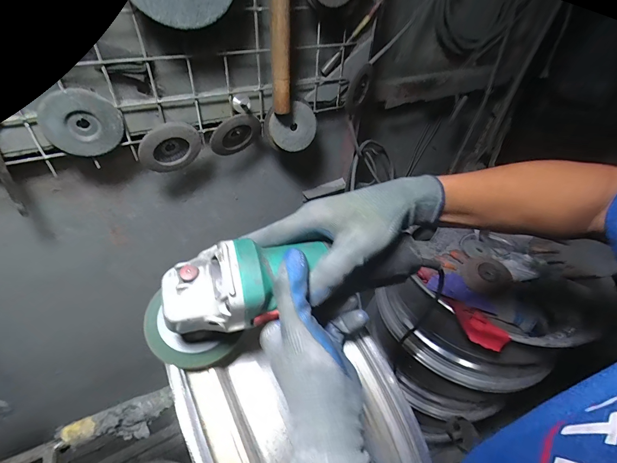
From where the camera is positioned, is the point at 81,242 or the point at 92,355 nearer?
the point at 81,242

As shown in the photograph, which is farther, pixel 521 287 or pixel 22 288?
pixel 521 287

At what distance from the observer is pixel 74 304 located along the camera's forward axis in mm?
632

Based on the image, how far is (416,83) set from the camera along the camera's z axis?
0.743 meters

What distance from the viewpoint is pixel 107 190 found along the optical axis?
539 mm

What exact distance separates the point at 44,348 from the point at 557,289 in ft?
3.615

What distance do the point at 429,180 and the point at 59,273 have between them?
2.197 feet

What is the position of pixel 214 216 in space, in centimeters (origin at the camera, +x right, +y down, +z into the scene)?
(-20.9, -3.4, 67.9)

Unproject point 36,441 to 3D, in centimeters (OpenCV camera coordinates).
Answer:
(-59.8, 46.1, 67.2)

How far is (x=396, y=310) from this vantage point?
2.675 ft

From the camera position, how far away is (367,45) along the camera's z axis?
558 millimetres

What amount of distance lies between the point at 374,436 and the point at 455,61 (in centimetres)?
87.4

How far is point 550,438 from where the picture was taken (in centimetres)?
24.8

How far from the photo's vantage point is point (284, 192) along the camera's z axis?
731 mm

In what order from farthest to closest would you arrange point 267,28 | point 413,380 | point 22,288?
point 413,380
point 22,288
point 267,28

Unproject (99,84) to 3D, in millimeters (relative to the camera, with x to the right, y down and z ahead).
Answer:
(-284, -199, 416)

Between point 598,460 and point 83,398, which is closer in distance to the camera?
point 598,460

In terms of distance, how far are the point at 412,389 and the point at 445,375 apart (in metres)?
0.167

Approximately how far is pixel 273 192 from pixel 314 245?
440 mm

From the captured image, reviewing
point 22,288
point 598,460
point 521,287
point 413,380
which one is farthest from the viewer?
point 413,380

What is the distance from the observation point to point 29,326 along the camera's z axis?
0.605 m

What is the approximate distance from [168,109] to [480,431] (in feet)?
3.487

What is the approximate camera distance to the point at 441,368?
29.37 inches
